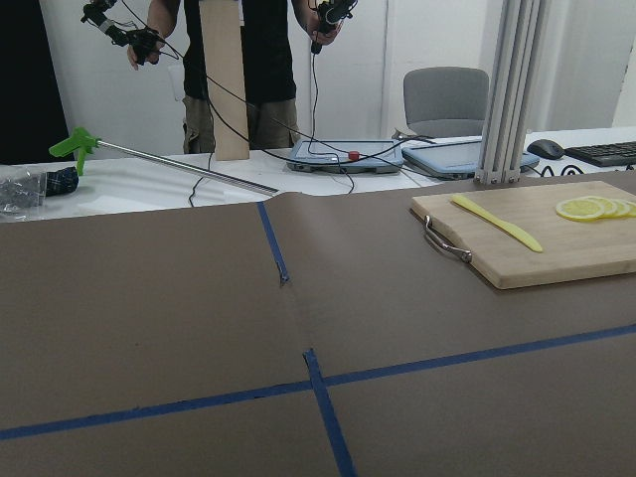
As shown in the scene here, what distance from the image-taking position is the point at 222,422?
12.60 inches

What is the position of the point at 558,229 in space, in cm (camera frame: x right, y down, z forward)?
(29.2, -1.5, 56.0)

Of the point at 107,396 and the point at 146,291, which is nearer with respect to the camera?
the point at 107,396

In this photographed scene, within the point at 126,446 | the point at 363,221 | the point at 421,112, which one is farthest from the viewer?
the point at 421,112

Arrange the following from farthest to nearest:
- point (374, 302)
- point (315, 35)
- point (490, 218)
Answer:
1. point (315, 35)
2. point (490, 218)
3. point (374, 302)

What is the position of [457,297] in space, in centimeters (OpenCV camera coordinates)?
(13.8, 5.6, 45.9)

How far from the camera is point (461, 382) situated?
354 millimetres

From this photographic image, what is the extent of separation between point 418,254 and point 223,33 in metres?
0.88

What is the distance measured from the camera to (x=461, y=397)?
0.34 meters

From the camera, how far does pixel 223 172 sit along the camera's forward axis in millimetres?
1175

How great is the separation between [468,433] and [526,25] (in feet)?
1.93

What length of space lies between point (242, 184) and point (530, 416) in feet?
2.53

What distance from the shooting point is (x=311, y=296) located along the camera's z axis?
46.3cm

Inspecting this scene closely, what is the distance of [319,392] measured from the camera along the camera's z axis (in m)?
0.35

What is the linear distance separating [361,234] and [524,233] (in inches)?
7.63

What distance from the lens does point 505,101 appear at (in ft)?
2.29

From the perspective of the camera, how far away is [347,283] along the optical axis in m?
0.48

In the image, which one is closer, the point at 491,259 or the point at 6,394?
the point at 6,394

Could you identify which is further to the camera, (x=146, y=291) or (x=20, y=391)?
(x=146, y=291)

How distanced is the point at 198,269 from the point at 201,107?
1.16m

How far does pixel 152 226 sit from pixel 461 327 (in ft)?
1.38

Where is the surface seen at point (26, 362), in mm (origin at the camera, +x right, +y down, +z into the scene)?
(-240, 99, 378)

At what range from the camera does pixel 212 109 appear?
1211mm
